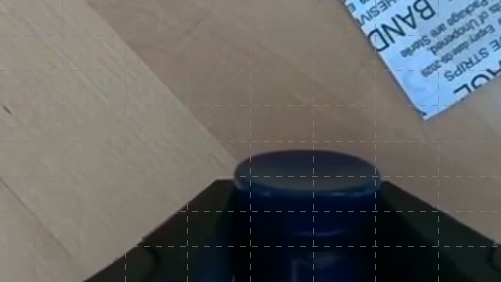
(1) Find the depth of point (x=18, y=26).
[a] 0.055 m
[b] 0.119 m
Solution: [b]
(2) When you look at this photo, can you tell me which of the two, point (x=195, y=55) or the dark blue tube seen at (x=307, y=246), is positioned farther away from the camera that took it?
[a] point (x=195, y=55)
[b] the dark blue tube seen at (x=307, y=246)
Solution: [a]
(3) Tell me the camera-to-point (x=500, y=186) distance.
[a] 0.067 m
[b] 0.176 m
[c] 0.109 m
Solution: [c]
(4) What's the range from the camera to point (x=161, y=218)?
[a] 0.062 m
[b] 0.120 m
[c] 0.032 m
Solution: [b]
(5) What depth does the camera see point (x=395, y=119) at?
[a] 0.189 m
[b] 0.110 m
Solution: [b]
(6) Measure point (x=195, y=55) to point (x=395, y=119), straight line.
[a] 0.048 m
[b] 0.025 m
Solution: [a]
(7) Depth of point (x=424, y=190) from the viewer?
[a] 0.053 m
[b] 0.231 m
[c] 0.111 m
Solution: [c]
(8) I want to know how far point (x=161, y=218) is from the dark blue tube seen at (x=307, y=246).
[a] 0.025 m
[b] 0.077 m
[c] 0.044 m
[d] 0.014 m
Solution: [c]
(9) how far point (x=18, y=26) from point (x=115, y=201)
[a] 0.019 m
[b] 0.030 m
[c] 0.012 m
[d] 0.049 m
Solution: [d]
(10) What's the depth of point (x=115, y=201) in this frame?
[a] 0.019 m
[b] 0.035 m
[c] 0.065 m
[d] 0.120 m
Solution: [d]
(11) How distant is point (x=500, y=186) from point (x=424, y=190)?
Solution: 0.017 m
